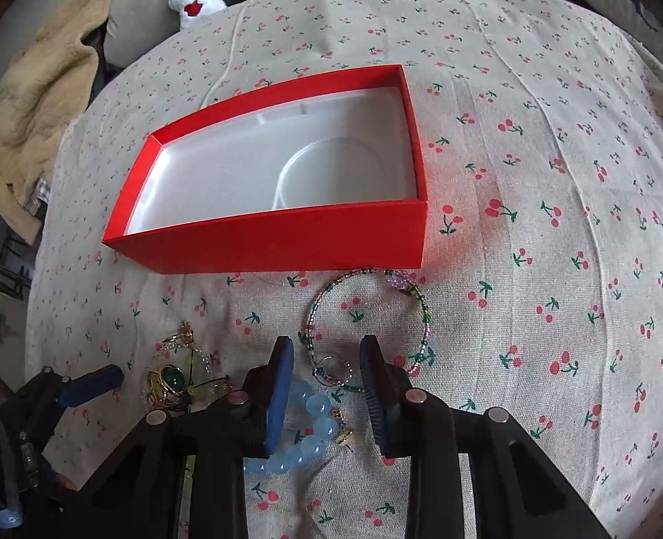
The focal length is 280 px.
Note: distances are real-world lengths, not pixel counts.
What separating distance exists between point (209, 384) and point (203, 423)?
0.087 m

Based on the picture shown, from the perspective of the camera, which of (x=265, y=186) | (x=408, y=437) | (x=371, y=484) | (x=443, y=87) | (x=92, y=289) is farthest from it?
(x=92, y=289)

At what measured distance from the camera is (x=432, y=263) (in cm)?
13.0

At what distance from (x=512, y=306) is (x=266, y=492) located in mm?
156

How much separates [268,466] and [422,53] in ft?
1.089

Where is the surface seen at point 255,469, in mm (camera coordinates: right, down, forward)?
(-39, 104, 113)

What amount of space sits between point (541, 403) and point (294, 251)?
140 millimetres

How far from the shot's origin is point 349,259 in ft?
0.416

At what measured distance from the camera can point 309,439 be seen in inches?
4.57

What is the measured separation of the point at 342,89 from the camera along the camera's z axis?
0.132m

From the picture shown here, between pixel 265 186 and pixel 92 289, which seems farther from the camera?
pixel 92 289

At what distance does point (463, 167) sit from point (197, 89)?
0.302 m

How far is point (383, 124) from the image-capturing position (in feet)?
0.400

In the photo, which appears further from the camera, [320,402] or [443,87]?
[443,87]

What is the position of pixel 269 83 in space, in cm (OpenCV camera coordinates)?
(-5.5, -16.7, 20.3)

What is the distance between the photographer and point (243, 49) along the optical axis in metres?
0.251

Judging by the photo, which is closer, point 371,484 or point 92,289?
point 371,484

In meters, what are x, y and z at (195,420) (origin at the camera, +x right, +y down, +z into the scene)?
(-0.040, 0.044, 0.065)

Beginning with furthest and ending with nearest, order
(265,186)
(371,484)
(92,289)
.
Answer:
(92,289)
(265,186)
(371,484)

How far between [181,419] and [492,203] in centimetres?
16.8

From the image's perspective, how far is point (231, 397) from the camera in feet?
0.250

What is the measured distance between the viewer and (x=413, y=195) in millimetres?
99

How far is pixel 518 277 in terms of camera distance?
114 millimetres
